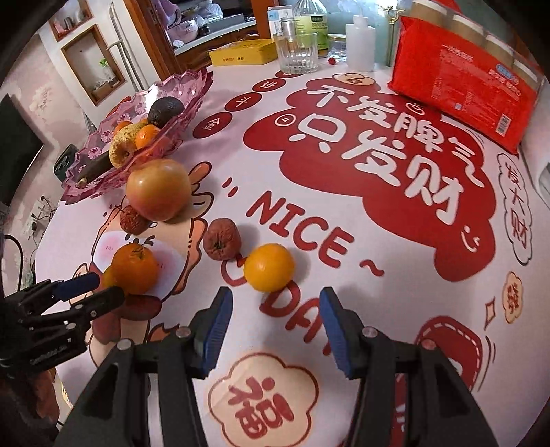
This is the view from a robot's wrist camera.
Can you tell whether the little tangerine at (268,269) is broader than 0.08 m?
No.
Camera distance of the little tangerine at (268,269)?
Its depth is about 133 mm.
